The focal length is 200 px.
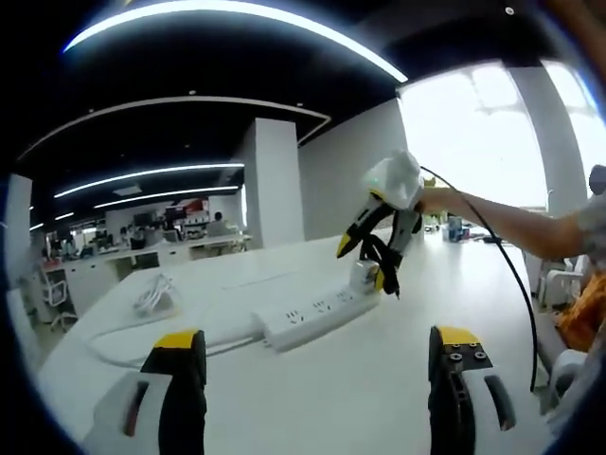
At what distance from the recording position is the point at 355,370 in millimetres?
169

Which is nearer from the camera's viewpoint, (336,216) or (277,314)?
(277,314)

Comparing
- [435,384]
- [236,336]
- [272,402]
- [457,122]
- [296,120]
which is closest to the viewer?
[435,384]

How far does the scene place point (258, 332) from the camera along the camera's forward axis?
0.830 feet

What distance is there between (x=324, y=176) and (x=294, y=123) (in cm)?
114.9

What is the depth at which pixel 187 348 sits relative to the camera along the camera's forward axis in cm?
7.4

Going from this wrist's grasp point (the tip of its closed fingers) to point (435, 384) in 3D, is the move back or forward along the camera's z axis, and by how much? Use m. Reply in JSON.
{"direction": "back", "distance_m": 0.066}

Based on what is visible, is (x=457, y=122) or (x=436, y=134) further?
(x=436, y=134)

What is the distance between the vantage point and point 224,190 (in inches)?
195.35

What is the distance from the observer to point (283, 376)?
0.167 metres

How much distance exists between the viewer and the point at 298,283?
1.595ft

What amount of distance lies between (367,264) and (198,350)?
267 millimetres

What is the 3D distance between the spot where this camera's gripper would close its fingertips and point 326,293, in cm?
18.9

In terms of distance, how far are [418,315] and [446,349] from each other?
0.223 metres

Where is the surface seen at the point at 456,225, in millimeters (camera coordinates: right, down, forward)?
(660, -59, 741)

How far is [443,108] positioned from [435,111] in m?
0.130

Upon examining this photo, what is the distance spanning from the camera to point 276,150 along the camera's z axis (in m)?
3.035

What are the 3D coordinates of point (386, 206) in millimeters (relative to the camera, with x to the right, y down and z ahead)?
(121, -51, 307)

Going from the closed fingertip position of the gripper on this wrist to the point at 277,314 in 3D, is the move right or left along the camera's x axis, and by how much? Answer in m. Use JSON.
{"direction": "left", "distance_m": 0.044}

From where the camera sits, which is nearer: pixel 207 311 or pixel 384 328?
pixel 384 328

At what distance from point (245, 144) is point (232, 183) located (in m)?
1.997

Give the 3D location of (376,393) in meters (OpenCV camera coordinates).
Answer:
(0.056, 0.135, 0.128)

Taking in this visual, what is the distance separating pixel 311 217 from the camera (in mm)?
4063

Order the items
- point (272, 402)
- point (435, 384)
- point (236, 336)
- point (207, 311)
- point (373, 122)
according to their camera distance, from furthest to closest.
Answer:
point (373, 122) → point (207, 311) → point (236, 336) → point (272, 402) → point (435, 384)

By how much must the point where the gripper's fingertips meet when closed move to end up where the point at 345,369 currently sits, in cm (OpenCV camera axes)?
(3.7, 8.5, 4.9)

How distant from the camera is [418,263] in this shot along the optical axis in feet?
1.734

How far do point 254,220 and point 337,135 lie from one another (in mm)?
2049
